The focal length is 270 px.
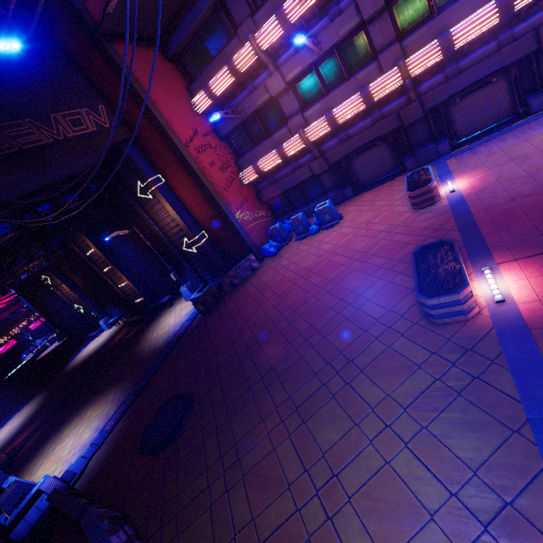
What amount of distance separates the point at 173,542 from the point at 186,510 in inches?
21.3

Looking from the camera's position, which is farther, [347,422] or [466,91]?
[466,91]

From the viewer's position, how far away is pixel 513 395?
4.41 m

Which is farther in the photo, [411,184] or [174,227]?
[174,227]

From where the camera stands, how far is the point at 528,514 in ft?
11.1

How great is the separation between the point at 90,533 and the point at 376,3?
63.4 feet

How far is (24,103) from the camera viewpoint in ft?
34.9

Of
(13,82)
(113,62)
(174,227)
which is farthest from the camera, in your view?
(174,227)

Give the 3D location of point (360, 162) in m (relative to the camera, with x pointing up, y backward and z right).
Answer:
(6.21, -15.47, 5.05)

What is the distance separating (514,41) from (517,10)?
971mm

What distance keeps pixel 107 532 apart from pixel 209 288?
10414mm

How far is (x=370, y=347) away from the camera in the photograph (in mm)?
6805

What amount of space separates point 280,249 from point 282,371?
924 cm

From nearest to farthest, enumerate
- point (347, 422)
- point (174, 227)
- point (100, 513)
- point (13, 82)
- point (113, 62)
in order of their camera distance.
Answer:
point (347, 422), point (100, 513), point (13, 82), point (113, 62), point (174, 227)

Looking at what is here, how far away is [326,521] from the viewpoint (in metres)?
4.51

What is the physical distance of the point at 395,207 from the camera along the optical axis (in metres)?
12.1

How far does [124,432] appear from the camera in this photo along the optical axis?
10.1 metres

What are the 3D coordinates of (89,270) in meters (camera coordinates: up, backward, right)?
(0.11, -23.41, -15.69)

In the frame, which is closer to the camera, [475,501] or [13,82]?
[475,501]

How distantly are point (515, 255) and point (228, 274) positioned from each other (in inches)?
475

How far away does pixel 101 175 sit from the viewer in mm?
16234

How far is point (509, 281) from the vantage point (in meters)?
6.08

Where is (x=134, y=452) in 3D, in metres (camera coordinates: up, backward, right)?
(-5.90, -8.84, -4.46)
